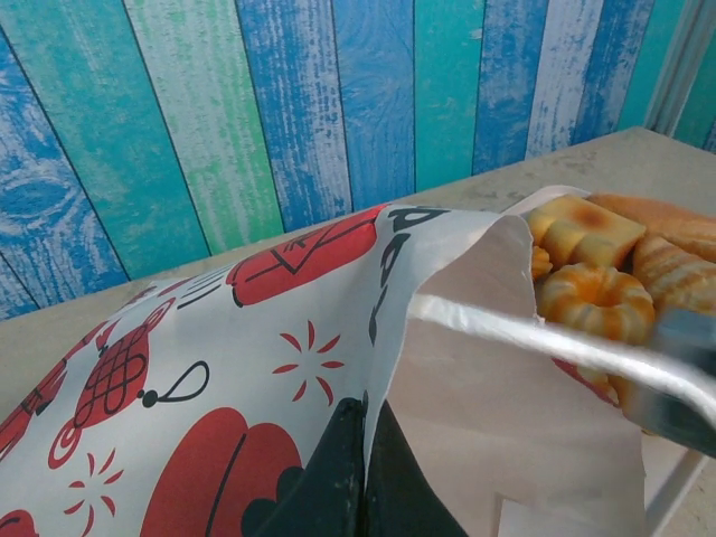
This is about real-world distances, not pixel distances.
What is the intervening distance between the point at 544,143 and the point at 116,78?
1.870 ft

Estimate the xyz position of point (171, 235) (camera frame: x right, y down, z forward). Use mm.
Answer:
(-216, -38, 498)

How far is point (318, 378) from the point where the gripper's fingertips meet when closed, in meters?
0.025

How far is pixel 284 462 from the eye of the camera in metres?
0.112

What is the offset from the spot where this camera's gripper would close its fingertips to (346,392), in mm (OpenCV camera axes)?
(-4, -2, 14)

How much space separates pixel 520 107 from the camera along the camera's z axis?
1.995 feet

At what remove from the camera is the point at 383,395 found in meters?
0.081

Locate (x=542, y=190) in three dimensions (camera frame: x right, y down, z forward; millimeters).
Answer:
(227, -98, 543)

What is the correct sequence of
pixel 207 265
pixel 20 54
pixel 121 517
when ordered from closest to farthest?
pixel 121 517 → pixel 20 54 → pixel 207 265

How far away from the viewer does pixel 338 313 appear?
119 mm

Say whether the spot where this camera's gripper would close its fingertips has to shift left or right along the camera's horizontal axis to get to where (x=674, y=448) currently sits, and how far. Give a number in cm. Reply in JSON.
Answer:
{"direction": "right", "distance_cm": 21.7}

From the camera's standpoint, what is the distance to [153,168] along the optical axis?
45.3 cm

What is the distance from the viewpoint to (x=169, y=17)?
39.0cm

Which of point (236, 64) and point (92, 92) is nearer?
point (92, 92)

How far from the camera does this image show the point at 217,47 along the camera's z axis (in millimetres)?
419

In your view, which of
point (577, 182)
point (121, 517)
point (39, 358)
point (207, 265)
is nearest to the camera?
point (121, 517)

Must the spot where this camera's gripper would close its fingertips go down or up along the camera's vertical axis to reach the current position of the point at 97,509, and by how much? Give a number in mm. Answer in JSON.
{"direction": "down", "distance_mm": 40}

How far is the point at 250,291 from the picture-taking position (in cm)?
13.7

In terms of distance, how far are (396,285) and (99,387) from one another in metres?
0.121

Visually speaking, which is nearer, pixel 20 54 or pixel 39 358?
pixel 20 54

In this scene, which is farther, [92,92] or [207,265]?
[207,265]

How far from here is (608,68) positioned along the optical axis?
0.634m

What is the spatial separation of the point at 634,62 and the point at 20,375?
866 millimetres

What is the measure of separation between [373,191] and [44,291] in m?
0.398

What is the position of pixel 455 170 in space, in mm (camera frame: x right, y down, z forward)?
(136, -139, 619)

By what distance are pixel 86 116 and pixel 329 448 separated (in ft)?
1.480

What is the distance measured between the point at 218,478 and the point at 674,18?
0.833m
